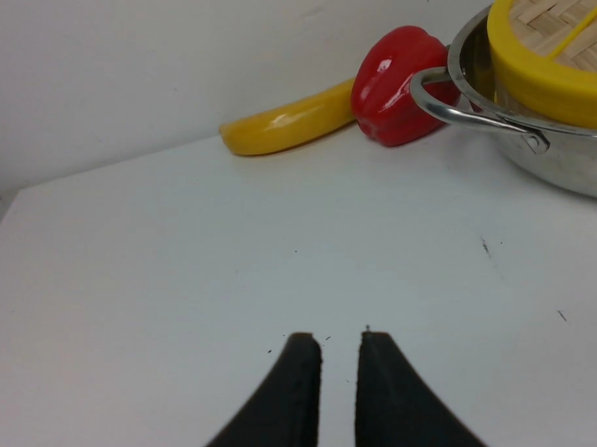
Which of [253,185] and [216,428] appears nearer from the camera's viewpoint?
[216,428]

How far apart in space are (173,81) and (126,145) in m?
0.081

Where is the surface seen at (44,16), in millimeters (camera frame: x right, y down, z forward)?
(-201, -165, 481)

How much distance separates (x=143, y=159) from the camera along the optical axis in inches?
21.71

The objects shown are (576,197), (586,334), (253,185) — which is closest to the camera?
(586,334)

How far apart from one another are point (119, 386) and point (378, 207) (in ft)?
0.645

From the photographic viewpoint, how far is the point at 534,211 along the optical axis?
0.350 m

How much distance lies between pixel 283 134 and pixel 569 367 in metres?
0.295

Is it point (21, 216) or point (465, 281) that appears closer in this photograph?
point (465, 281)

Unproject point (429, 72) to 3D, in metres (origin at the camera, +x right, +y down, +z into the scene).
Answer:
(0.083, -0.096, 0.371)

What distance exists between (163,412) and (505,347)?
0.175 metres

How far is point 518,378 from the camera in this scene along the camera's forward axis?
0.870 ft

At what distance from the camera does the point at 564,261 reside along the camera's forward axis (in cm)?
31.3

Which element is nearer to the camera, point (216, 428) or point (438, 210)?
point (216, 428)

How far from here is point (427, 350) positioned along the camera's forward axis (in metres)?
0.289

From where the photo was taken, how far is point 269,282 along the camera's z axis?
368mm

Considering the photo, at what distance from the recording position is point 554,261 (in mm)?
315

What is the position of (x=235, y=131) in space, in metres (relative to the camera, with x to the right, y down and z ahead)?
(-0.052, -0.077, 0.496)

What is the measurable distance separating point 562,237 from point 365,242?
11.6 centimetres

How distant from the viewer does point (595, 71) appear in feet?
0.995

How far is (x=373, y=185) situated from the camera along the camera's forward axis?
424 mm

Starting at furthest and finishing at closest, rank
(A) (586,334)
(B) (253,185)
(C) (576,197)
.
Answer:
(B) (253,185), (C) (576,197), (A) (586,334)

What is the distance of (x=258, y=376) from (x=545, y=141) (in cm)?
19.5
